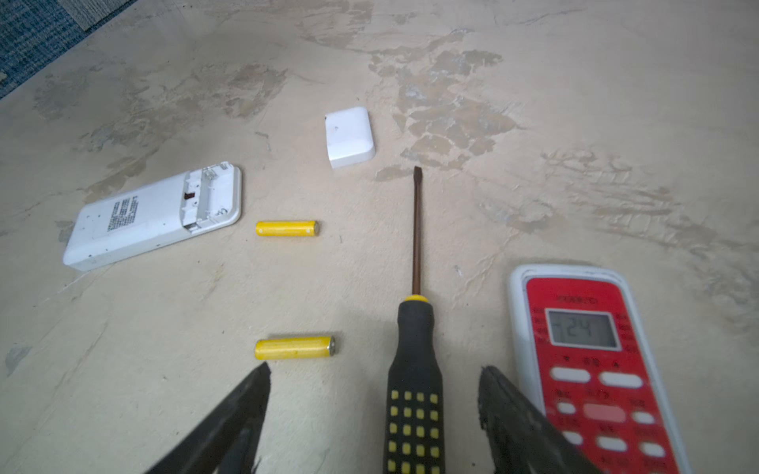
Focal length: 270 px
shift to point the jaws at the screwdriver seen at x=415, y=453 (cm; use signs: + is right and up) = [1.6, -2.9]
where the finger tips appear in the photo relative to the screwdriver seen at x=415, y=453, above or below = above
